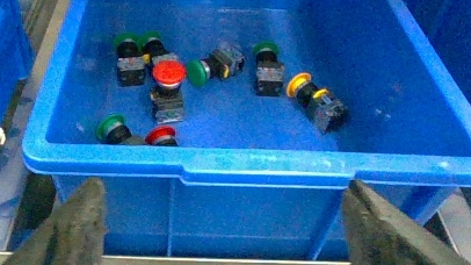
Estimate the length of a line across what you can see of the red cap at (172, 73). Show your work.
Real span ~ 4.1 cm
Edges: (152, 73), (186, 73)
Span in pixels = 186 - 152 = 34 px
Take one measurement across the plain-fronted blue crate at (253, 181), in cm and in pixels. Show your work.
Real span ~ 35.2 cm
Edges: (47, 75), (460, 92)
Span in pixels = sqrt((460 - 47)**2 + (92 - 75)**2) = 413 px
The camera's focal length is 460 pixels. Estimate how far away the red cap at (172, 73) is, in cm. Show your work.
Depth = focal length * real span / span in pixels = 460 * 4.1 / 34 = 55.5 cm
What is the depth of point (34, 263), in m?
0.074
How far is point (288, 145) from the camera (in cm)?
55.9
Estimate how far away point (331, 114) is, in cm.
56.1
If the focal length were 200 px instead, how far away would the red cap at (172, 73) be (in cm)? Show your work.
Depth = focal length * real span / span in pixels = 200 * 4.1 / 34 = 24.1 cm
